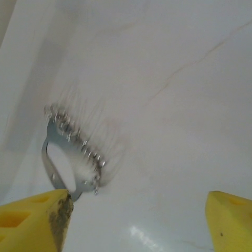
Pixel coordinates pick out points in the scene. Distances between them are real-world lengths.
| the spot at (224, 148) → the spot at (122, 14) length | 9.0 inches |
| depth to the spot at (119, 201) | 8.9 inches |
| the spot at (142, 76)/the spot at (3, 189) farther from lens | The spot at (3, 189) |
| deeper object, the spot at (87, 223) vs the spot at (162, 147) | The spot at (87, 223) |
| the spot at (122, 14) camera distance | 11.3 inches |
| camera depth of the spot at (224, 148) | 6.7 inches |
| the spot at (162, 147) distance from the spot at (142, 76) | 3.5 inches |
